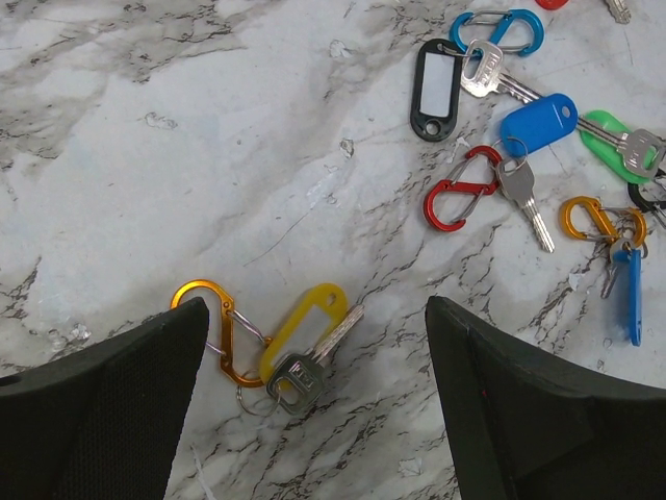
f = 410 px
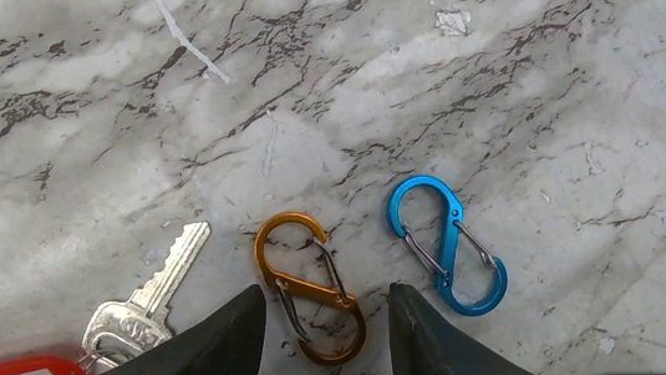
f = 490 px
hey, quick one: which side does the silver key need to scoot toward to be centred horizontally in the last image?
right
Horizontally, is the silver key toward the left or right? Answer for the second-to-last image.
right
